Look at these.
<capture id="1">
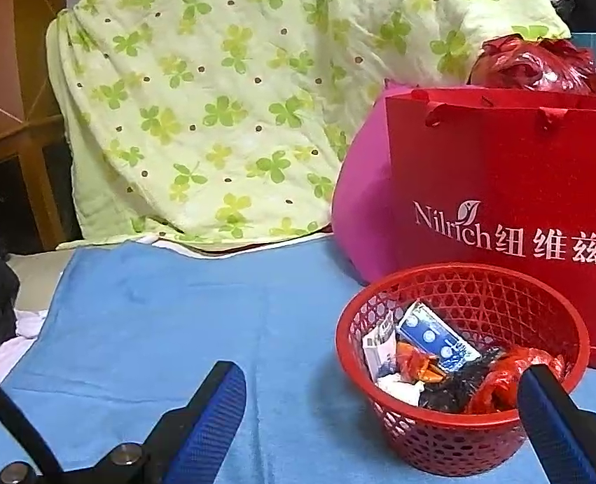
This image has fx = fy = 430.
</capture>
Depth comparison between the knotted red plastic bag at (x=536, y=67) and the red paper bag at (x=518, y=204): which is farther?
the knotted red plastic bag
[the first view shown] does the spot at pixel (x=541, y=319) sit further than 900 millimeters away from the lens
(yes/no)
no
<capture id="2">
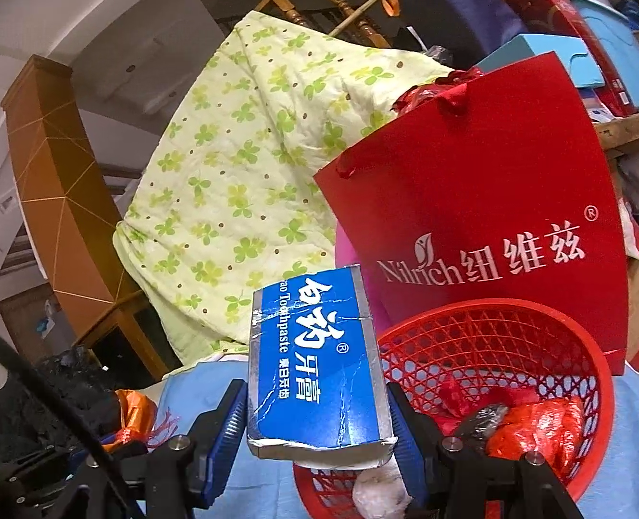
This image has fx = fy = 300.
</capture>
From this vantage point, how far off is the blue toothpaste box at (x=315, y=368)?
109 millimeters
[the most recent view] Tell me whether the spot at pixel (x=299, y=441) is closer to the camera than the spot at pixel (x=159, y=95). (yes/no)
yes
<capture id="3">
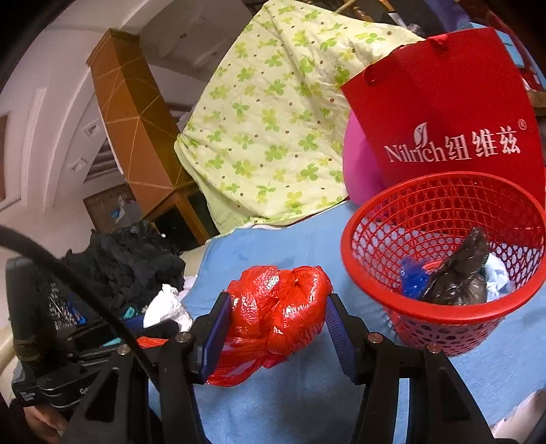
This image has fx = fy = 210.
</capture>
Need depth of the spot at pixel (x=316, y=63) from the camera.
637 millimeters
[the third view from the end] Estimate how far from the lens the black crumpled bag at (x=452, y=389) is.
348 millimeters
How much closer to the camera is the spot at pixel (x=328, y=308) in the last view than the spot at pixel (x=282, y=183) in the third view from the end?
1091 millimeters
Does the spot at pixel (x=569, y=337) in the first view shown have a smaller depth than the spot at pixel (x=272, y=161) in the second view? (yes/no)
yes
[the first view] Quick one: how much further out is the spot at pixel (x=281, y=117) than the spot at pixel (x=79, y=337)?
477 millimeters
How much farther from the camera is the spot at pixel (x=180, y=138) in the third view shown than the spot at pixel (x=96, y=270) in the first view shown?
279 millimeters
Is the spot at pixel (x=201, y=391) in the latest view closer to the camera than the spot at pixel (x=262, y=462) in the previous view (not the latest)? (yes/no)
yes
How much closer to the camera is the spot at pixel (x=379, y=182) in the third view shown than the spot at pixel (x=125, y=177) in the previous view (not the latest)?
3144 millimeters
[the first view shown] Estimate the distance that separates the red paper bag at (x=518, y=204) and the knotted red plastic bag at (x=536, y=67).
259 millimeters
